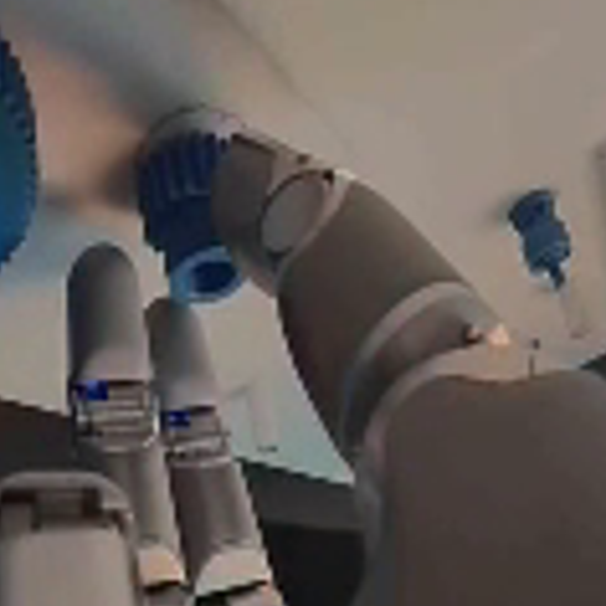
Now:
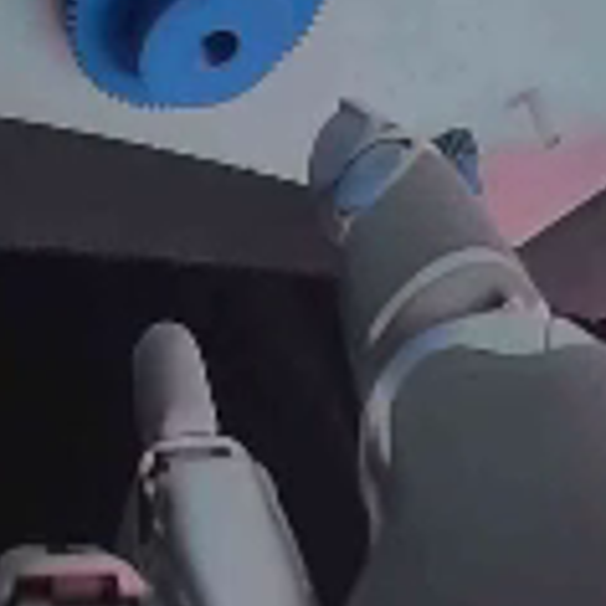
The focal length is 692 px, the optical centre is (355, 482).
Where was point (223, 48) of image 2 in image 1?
out of view
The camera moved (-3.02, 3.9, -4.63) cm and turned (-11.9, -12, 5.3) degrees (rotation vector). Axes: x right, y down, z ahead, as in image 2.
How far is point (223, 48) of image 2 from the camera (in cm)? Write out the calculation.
Same point in image 1: out of view, so can't triangulate
Estimated depth ~ 14.3 cm
